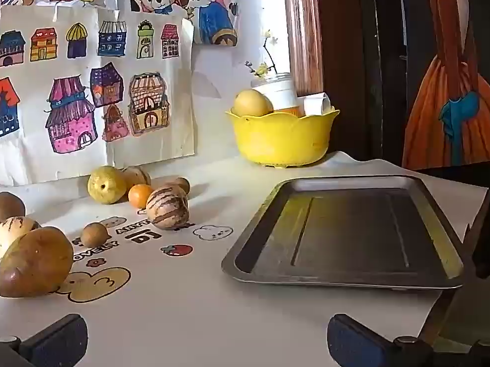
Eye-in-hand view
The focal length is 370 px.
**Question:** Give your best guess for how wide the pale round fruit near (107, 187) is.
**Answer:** ~5.4 cm

